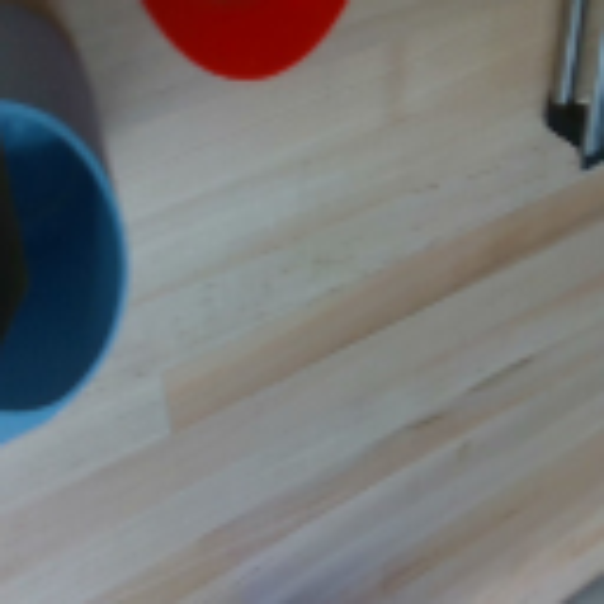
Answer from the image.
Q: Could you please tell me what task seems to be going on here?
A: The camera seems to be looking down at items on a wooden surface, perhaps to pick up or move one, but the exact task isn't clear.
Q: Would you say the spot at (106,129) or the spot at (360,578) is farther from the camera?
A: spot at (360,578)
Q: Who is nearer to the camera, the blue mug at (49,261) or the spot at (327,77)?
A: blue mug at (49,261)
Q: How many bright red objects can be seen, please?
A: There is one bright red object in view.
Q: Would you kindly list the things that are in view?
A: Blue cup-like container, red rounded object, metal rods with a black end, wooden surface
